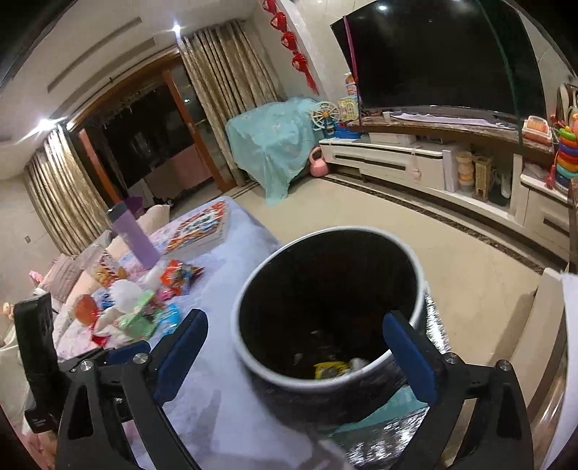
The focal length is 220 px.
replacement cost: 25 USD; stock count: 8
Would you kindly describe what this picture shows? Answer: A gripper is held over a round black container with a pale rim in a living room, beside a covered table with assorted items on it, with a television on a cabinet and curtains in the background.
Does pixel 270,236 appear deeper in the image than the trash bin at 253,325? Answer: yes
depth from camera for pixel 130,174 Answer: 2.81 m
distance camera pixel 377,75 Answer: 0.95 m
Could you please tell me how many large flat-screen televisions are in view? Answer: There is one large flat-screen television.
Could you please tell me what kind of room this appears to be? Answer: It appears to be a living room in a home.
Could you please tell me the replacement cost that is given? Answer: 25 USD
